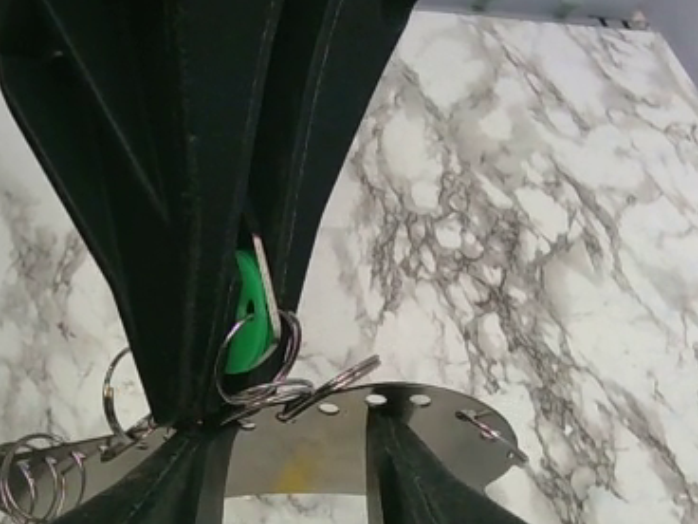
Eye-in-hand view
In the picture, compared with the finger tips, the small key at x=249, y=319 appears higher.
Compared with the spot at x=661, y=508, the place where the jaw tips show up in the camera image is higher.
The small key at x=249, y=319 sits 3cm from the gripper's fingertips.
